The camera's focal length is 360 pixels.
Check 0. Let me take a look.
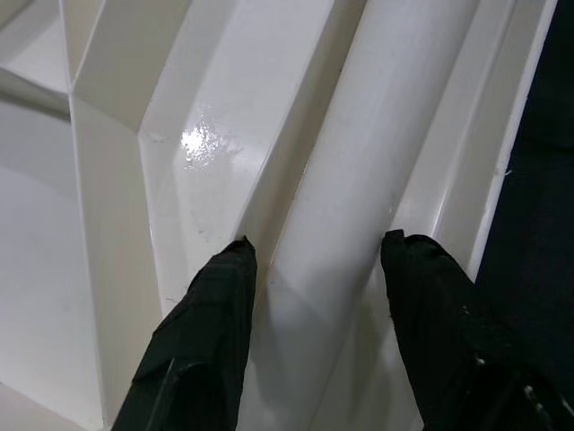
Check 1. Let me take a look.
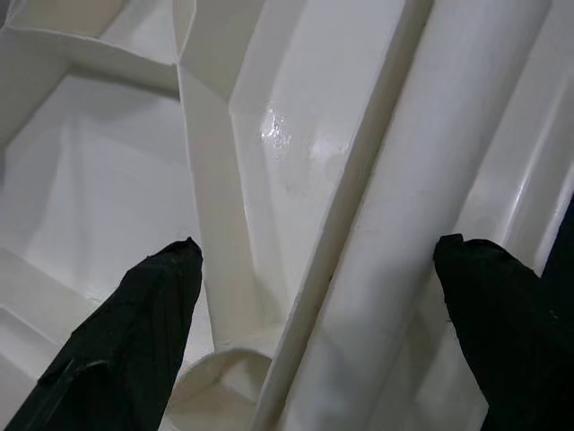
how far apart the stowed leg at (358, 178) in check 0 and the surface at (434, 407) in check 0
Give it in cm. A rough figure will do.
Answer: Around 6 cm.
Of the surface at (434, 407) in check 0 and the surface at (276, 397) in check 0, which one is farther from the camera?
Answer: The surface at (276, 397) in check 0.
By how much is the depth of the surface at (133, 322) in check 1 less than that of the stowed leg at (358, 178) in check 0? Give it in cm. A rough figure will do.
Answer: 4 cm.
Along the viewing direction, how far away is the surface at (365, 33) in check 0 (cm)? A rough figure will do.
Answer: Around 11 cm.
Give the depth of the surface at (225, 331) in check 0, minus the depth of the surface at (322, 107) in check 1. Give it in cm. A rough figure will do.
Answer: -10 cm.
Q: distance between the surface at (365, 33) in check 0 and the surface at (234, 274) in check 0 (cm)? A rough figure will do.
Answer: Around 8 cm.
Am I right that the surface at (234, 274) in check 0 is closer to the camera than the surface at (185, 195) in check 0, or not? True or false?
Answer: True.
